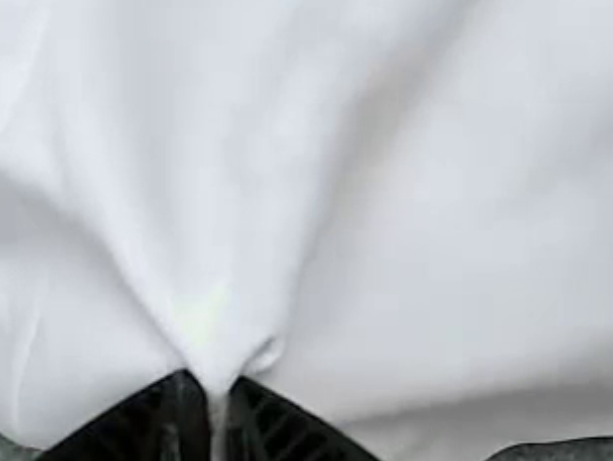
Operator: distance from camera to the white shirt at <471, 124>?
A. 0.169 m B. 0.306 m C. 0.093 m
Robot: A
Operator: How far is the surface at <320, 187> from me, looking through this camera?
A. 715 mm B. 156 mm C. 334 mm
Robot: B
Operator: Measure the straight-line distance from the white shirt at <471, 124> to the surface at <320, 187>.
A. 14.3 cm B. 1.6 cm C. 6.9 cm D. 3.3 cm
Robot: D
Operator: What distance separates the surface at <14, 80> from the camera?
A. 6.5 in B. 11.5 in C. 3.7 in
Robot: A
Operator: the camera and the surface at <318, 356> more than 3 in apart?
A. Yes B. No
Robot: A
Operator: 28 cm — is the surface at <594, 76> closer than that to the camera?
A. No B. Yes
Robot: B
